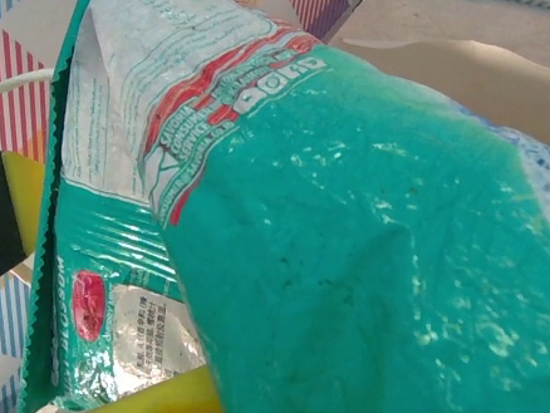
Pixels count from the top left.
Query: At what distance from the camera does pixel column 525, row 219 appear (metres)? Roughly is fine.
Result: 0.06
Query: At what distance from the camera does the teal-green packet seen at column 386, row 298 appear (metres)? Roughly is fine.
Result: 0.06
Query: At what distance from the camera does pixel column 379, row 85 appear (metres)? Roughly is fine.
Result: 0.08
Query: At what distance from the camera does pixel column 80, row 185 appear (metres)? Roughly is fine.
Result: 0.11
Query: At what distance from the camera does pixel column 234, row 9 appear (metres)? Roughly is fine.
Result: 0.10
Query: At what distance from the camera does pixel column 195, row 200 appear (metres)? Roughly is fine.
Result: 0.08
